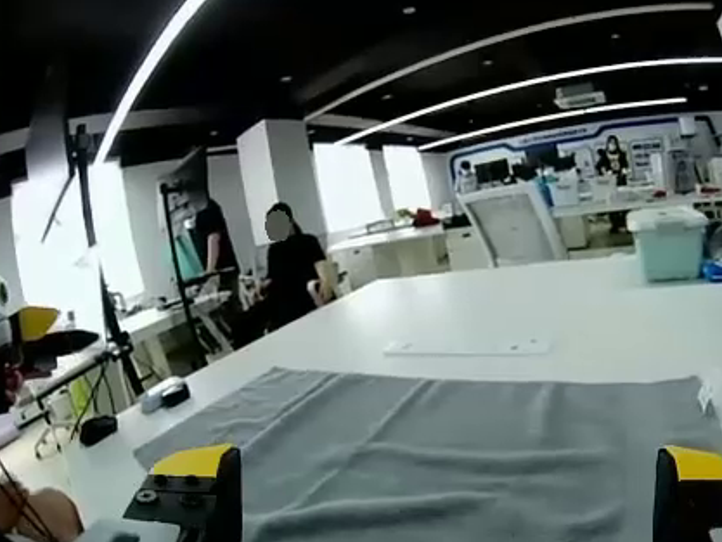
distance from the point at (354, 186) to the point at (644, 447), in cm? Looks like 588.6 cm.
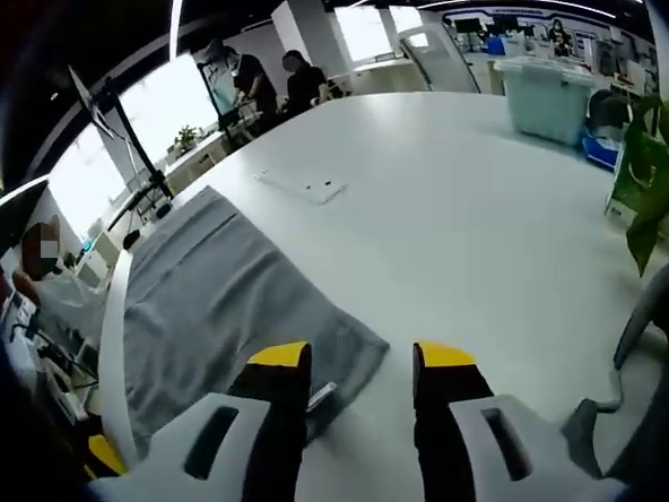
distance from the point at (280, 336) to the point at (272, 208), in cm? Looks like 22.5 cm.
